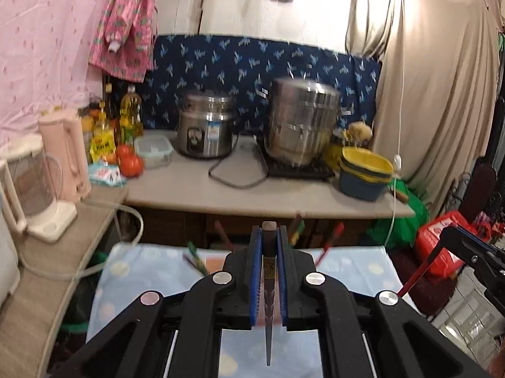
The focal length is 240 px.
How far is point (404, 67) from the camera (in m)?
0.953
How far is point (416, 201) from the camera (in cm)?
111.5
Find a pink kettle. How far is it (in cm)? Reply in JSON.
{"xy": [65, 152], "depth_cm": 43.5}
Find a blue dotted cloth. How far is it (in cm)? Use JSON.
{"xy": [357, 263], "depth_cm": 57.8}
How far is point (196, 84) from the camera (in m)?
1.060
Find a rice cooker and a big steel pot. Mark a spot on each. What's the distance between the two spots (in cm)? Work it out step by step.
Rice cooker: at (207, 129), depth ~ 87.3 cm
Big steel pot: at (301, 121), depth ~ 82.3 cm
Difference across the image ~ 35.0 cm
Depth difference = 87.3 - 82.3 = 5.0 cm
Total distance = sqrt(difference across the image**2 + depth difference**2) = sqrt(35.0**2 + 5.0**2) = 35.4 cm
